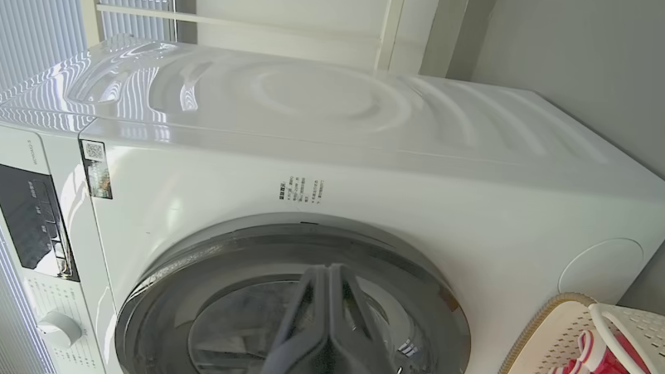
Please verify whether the lens is less than 2m from pixel (445, 43).
Answer: Yes.
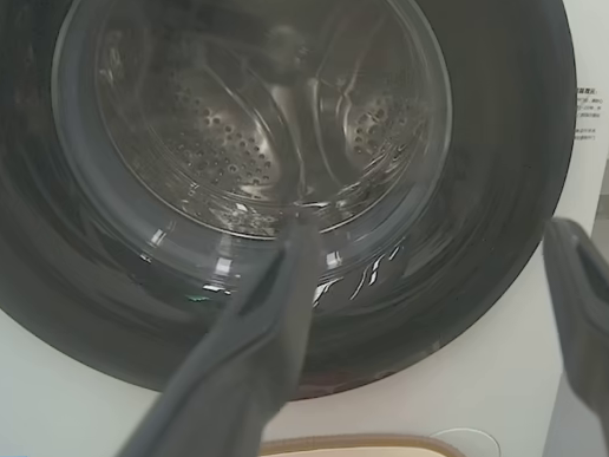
Please verify whether the lens is less than 0.36m from pixel (194, 242).
Answer: No.
